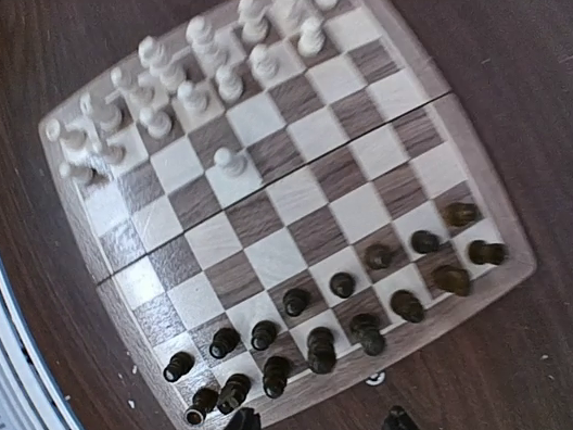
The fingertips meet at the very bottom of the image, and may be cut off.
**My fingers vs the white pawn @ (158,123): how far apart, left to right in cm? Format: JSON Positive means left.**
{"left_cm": 10.5}

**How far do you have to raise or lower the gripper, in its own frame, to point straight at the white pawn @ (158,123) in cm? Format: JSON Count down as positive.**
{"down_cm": -6.0}

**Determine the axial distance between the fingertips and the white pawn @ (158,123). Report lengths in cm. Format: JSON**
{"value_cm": 16.9}

